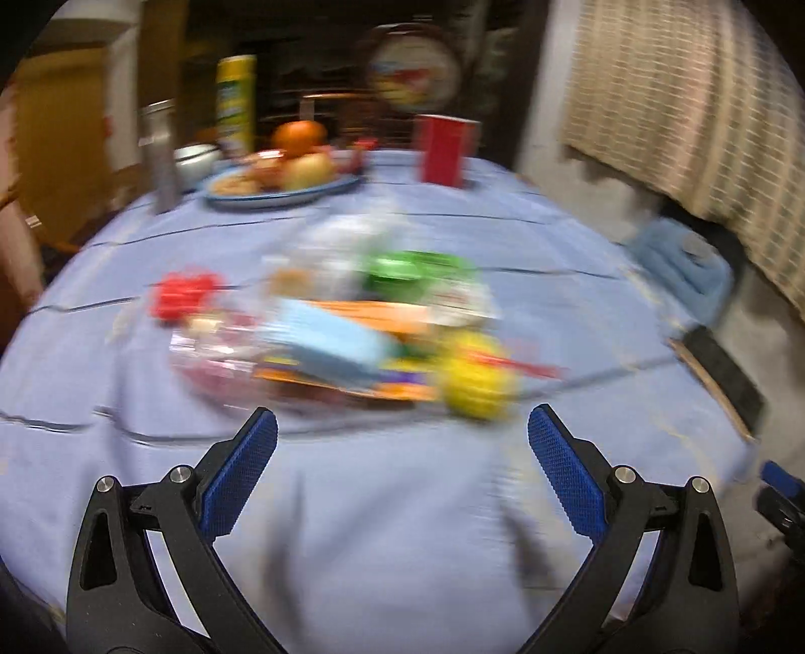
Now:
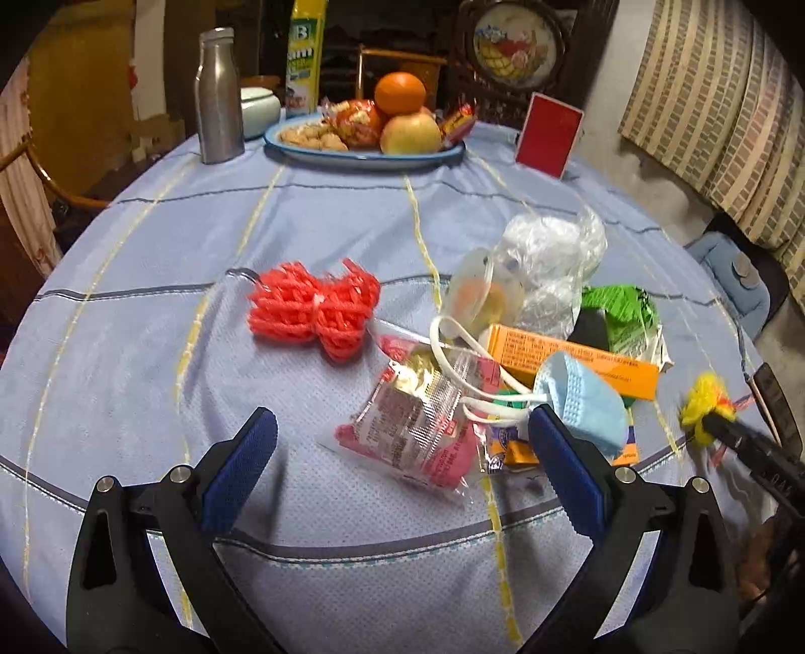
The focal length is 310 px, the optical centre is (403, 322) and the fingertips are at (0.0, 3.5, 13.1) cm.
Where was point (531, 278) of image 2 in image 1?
[316, 263]
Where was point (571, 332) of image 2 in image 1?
[355, 295]
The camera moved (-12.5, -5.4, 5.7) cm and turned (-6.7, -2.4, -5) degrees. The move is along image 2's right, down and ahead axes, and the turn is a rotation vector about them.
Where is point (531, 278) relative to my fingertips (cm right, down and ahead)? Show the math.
Match in image 1: (316, 263)
Lens distortion: small
Corrected for the turn = (316, 263) rotated by (6.7, 2.4, 5) degrees = (335, 218)
Shift in x = 335 - 531 = -196 px
Pixels from centre = 335 - 403 = -68 px
Depth = (focal length * move right - pixels from centre * move ahead) / shift = (310 * (-12.5) - (-68) * 5.7) / (-196) = (-3875 - (-387.6)) / (-196) = -3487.4 / (-196) = 17.8 cm
Right of the camera: about 7.9 cm
Down from the camera: about -2.7 cm
From the fingertips = (right, down, depth) - fingertips = (7.9, -2.7, 17.8) - (0.0, 3.5, 13.1) = (7.9, -6.2, 4.7) cm
Between the fingers? no
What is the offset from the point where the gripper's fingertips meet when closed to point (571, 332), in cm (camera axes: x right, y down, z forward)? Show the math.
Match in image 1: (355, 295)
Lens distortion: too large to triangulate
Depth: about 17.2 cm
Right of the camera: about 10.4 cm
Down from the camera: about 0.7 cm
From the fingertips = (right, down, depth) - fingertips = (10.4, 0.7, 17.2) - (0.0, 3.5, 13.1) = (10.4, -2.8, 4.1) cm
Between the fingers? no
